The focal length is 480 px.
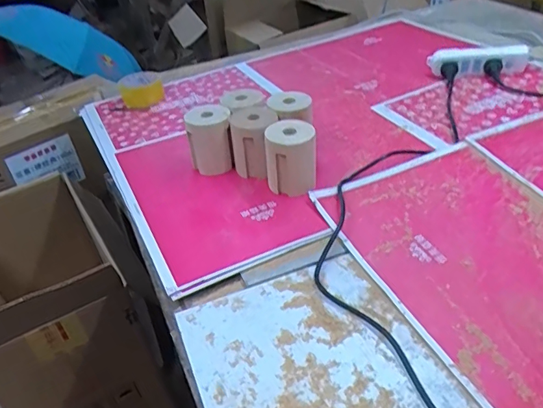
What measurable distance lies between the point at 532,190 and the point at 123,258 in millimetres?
946

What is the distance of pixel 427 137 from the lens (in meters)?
0.887

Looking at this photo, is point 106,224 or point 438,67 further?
point 106,224

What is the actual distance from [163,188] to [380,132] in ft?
1.383

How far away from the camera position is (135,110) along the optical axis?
3.655 feet

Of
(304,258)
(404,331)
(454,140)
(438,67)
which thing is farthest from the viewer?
(438,67)

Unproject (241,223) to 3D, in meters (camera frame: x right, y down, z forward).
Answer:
(-0.046, 0.030, 0.737)

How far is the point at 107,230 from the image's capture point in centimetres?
122.8

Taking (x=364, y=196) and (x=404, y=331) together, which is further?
(x=364, y=196)

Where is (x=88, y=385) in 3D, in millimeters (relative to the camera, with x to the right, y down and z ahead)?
(-346, 342, 905)

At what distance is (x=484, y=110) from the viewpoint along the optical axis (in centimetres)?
94.5

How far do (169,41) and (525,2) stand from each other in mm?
1863

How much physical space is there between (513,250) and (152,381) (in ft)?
2.394

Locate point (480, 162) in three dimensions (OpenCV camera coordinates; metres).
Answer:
(0.350, -0.069, 0.801)

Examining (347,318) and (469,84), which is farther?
(469,84)

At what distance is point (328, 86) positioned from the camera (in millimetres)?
1089

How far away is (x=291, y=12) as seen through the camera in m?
1.921

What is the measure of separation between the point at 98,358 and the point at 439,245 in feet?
2.103

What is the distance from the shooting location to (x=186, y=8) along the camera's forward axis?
6.765 ft

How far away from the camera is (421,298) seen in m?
0.608

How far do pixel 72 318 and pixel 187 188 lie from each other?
0.289m

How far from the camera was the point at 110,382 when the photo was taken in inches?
36.67

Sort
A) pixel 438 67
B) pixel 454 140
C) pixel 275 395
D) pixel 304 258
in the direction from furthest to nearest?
1. pixel 438 67
2. pixel 454 140
3. pixel 304 258
4. pixel 275 395
